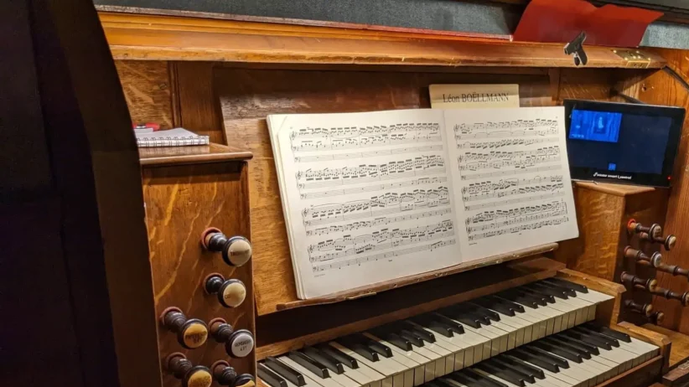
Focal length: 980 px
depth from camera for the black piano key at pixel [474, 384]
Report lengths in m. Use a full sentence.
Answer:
Along the camera's viewing axis, the black piano key at pixel [474, 384] is 1.70 m out.
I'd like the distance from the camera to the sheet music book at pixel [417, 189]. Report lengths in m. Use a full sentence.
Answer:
The scene depth at the sheet music book at pixel [417, 189] is 1.71 m.
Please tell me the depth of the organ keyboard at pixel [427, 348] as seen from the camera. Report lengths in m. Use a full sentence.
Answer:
The organ keyboard at pixel [427, 348] has a depth from the camera of 1.67 m.
